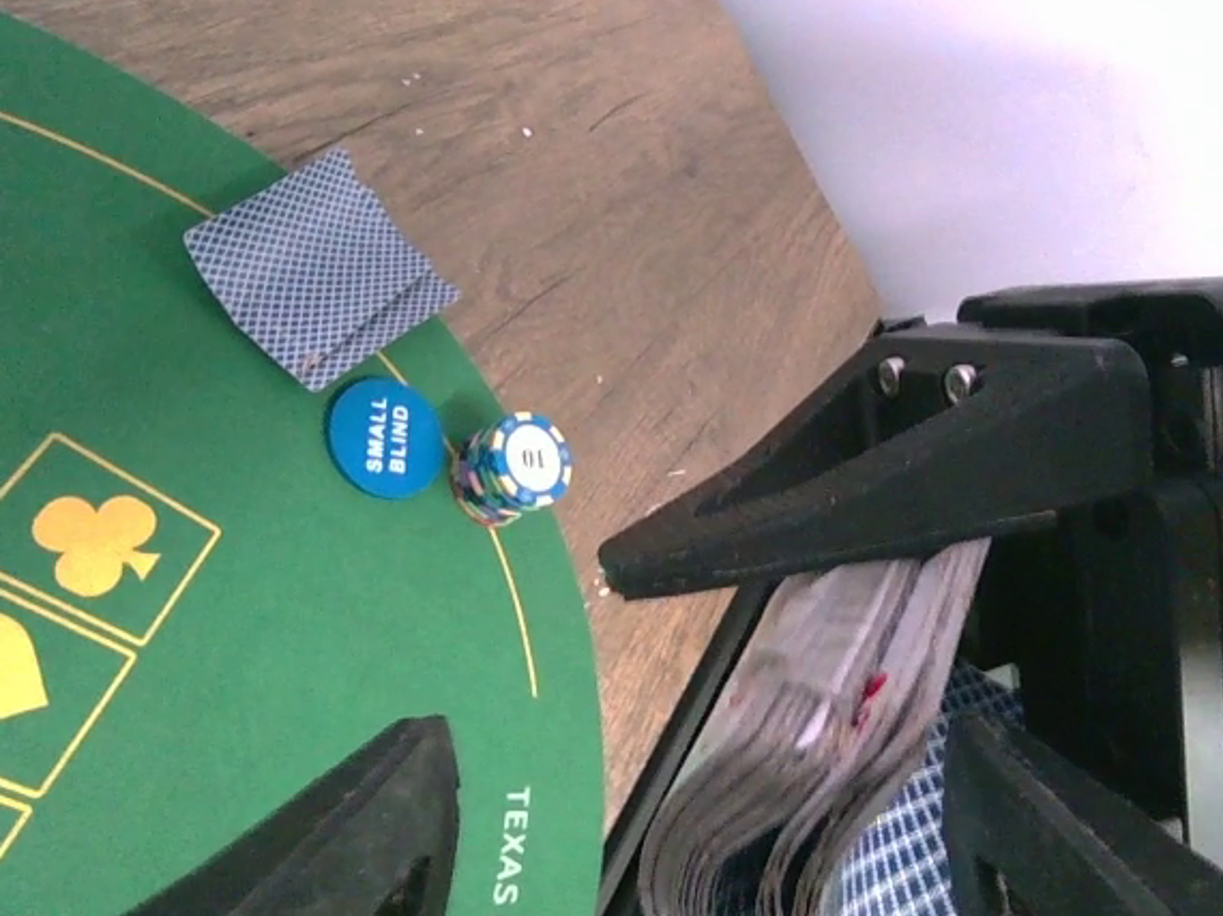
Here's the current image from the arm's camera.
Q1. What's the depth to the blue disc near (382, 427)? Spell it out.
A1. Thirteen inches

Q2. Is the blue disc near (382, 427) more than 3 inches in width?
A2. Nope

